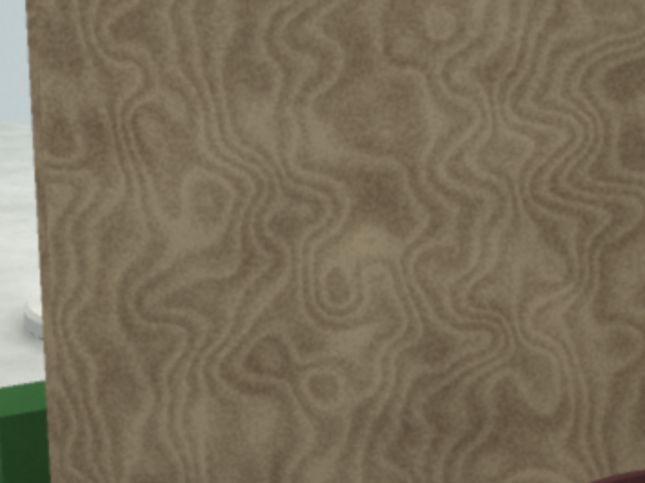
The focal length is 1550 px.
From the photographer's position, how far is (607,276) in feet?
1.434

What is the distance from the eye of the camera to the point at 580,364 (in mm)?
443

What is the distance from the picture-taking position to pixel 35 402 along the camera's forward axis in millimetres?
627

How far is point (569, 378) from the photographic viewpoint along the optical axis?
44.4cm

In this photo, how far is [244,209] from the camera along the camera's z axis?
0.436 metres

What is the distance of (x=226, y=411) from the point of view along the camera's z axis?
44.9 cm

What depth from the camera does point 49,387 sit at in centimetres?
45.2
